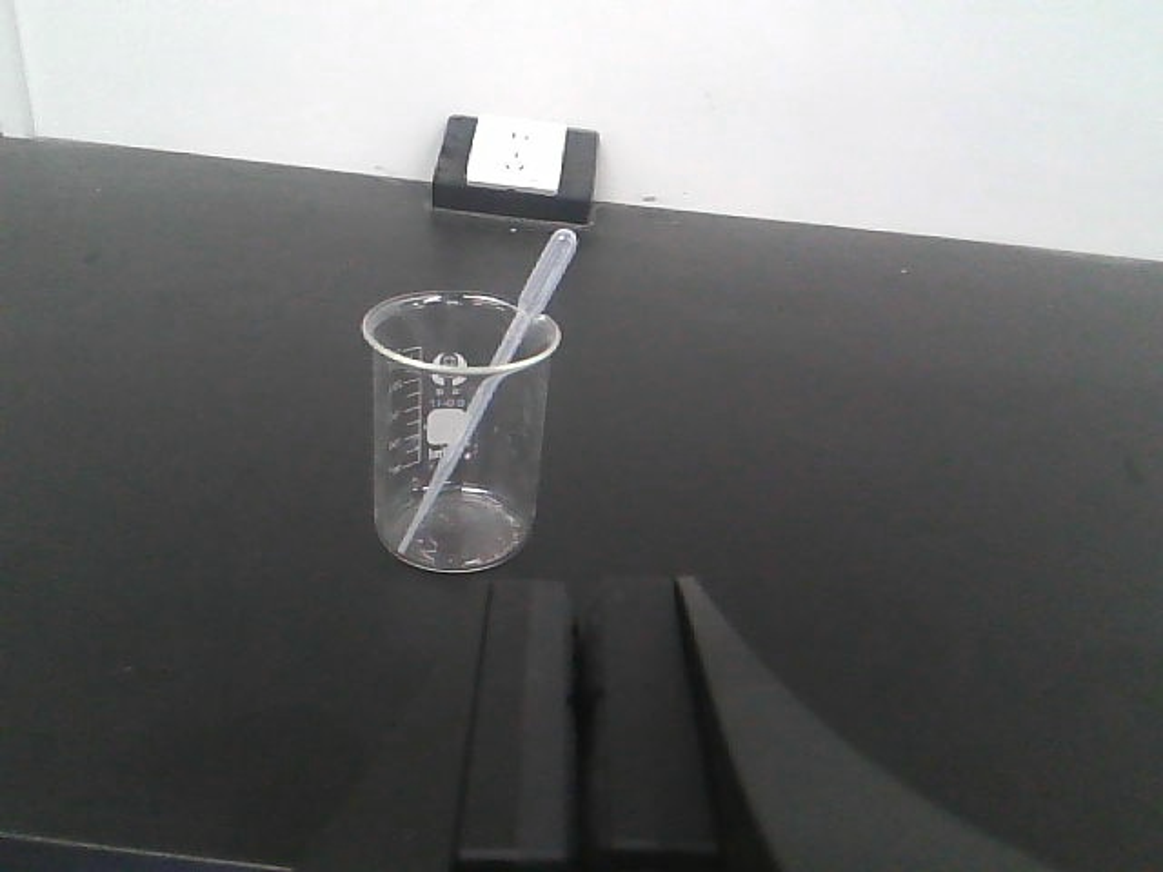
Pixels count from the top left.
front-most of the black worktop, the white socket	black worktop
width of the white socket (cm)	8.7
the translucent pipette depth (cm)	37.7
